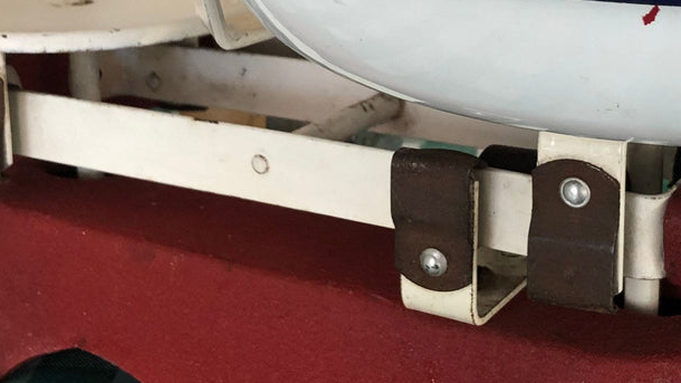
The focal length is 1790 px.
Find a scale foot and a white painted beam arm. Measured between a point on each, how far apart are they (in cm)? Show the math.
Scale foot: at (375, 362), depth ≈ 51.5 cm
White painted beam arm: at (281, 171), depth ≈ 51.1 cm
Difference in the image plane ≈ 6.1 cm
Depth difference = 51.5 − 51.1 = 0.4 cm
Straight-line distance = √(difference in the image plane² + depth difference²) = √(6.1² + 0.4²) = 6.1 cm
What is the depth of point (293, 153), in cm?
50.7
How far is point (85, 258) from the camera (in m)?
0.559
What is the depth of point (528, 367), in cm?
49.2
